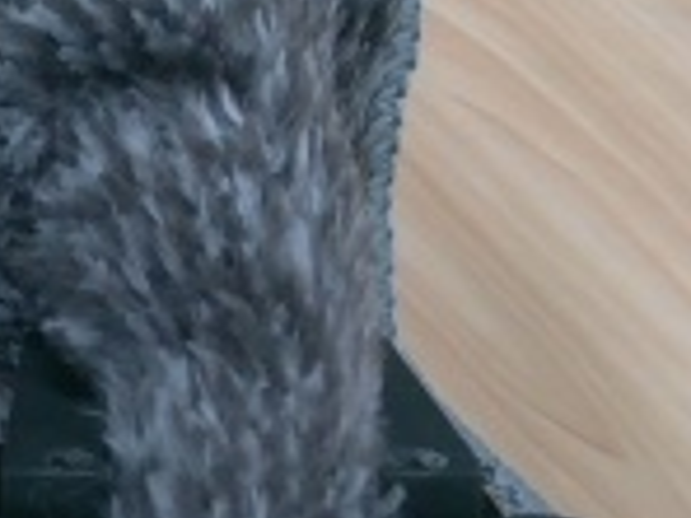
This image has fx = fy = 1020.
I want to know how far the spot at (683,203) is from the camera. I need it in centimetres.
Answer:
32.5 cm
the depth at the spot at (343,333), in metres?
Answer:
0.082 m
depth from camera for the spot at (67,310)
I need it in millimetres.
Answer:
84 mm
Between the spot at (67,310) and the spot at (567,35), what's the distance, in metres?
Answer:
0.288 m
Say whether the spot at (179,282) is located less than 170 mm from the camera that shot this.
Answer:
Yes
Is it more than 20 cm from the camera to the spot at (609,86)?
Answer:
Yes
